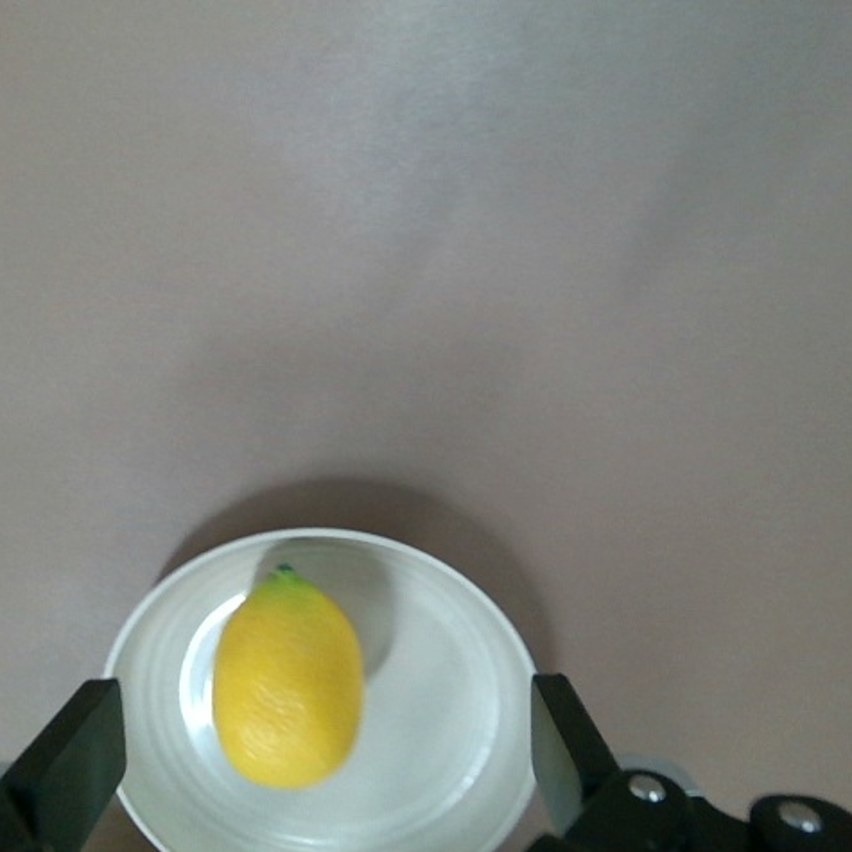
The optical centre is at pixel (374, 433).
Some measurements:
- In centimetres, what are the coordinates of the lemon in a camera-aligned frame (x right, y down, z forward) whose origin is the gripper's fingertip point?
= (-2.2, 3.4, 10.1)
